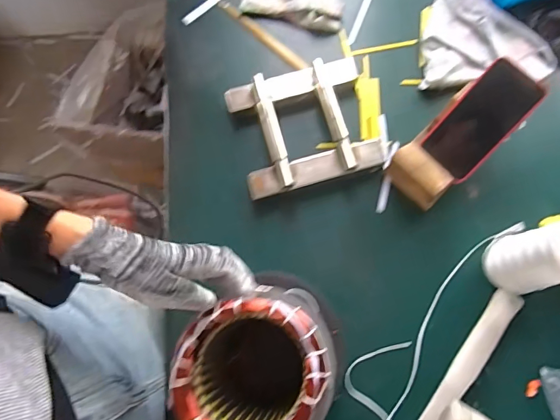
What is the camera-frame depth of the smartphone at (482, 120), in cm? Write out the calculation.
Edges: (437, 163), (526, 73)
True size parallel to the image plane ≈ 17.2 cm
Size in the image = √((526 − 437)² + (163 − 73)²) = 127 px
Focal length ≈ 420 px
Depth = focal length × true size ÷ size in the image = 420 × 17.2 ÷ 127 = 56.9 cm
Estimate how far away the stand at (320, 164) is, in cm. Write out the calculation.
Edges: (248, 180), (387, 143)
True size parallel to the image plane ≈ 21.3 cm
Size in the image = √((387 − 248)² + (180 − 143)²) = 144 px
Depth = focal length × true size ÷ size in the image = 420 × 21.3 ÷ 144 = 62.1 cm
